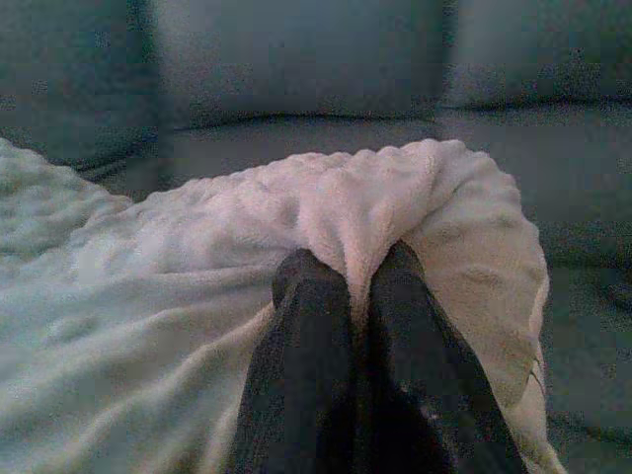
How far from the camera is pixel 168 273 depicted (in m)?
0.114

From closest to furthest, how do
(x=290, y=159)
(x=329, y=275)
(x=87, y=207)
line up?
(x=329, y=275), (x=290, y=159), (x=87, y=207)

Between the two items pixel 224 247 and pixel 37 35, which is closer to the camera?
pixel 224 247

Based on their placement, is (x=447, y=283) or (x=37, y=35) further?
(x=37, y=35)

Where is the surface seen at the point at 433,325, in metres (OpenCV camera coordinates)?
(0.019, 0.015, 0.065)

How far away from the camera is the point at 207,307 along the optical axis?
10.4cm

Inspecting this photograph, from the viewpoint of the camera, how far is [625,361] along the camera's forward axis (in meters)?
0.471

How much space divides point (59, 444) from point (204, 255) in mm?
54

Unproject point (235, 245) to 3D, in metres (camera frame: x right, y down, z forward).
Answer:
(-0.023, 0.004, 0.111)

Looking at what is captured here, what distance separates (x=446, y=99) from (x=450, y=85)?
0.070ft

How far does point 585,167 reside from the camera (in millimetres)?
582

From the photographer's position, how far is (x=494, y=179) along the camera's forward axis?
0.146 metres

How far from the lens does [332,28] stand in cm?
58.3

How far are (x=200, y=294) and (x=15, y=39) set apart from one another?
2.420 ft

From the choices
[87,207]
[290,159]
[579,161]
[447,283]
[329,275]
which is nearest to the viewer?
[329,275]

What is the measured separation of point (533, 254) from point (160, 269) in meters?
0.114

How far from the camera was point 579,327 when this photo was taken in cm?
51.7

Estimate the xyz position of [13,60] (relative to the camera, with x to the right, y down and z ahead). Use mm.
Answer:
(-482, -272, 625)

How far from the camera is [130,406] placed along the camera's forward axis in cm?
8.2

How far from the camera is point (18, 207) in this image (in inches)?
7.92

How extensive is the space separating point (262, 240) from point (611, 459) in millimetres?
468

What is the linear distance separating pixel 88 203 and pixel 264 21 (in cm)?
47.8

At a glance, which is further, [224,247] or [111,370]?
[224,247]
